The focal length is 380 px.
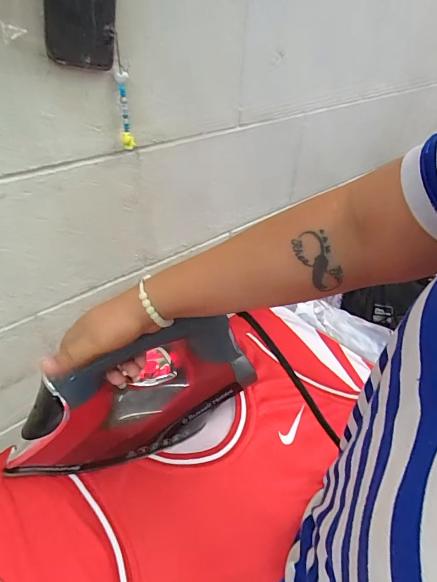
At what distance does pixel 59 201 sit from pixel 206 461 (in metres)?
0.386

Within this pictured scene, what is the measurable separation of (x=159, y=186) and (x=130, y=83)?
160 mm

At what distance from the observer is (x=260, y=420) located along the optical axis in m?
0.502

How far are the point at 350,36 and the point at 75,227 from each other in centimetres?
67.9

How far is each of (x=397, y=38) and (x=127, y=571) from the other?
1128 millimetres

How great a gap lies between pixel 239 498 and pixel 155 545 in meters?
0.099

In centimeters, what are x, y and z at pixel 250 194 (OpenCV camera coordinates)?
(6.7, -20.4, 81.1)

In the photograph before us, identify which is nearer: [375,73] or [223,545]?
[223,545]

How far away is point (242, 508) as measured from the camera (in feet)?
1.383

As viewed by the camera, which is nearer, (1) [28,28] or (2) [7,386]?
(1) [28,28]

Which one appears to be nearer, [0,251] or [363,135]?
[0,251]

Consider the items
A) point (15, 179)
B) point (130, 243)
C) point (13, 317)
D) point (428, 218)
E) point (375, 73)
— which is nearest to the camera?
point (428, 218)

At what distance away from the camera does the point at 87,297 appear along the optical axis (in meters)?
0.631

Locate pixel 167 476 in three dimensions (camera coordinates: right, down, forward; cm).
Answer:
(-5.8, 21.2, 43.7)

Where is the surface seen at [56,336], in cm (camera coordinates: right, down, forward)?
(-26.6, 7.5, 62.9)

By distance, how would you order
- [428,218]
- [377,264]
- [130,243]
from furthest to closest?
[130,243] → [377,264] → [428,218]

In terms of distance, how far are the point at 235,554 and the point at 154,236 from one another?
18.77 inches

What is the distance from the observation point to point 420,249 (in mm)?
293

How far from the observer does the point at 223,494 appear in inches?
16.90

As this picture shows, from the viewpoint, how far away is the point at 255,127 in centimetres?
70.5

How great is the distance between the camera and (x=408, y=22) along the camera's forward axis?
898 mm

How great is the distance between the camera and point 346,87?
2.772 ft

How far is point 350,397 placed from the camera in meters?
0.532
